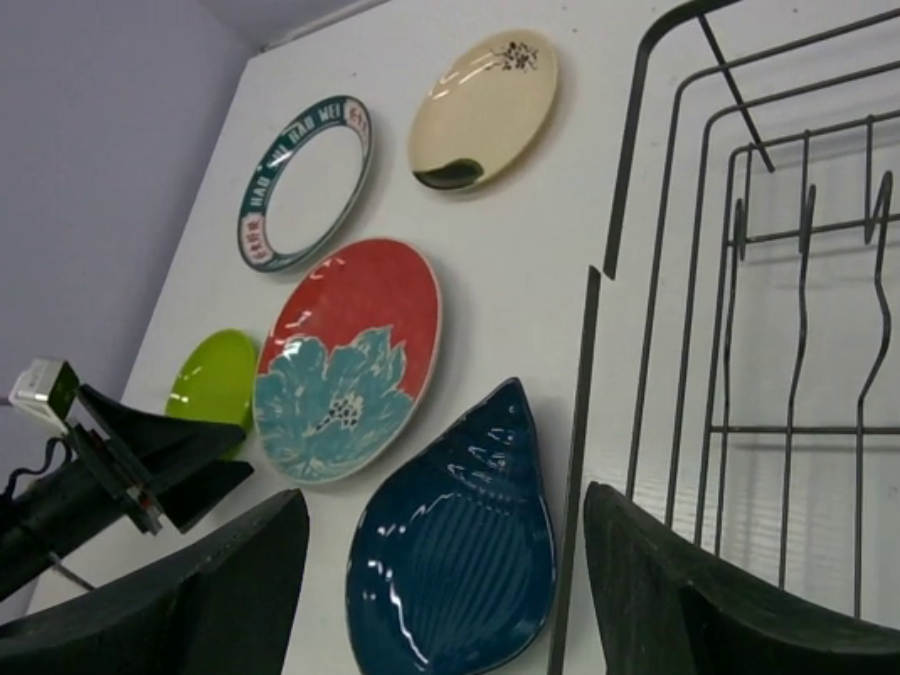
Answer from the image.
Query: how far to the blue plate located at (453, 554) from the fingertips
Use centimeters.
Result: 28.7 cm.
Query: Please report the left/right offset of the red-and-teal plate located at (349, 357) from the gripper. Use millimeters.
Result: Left: 94 mm.
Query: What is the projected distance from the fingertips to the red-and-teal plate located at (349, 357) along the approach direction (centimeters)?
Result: 31.2 cm.
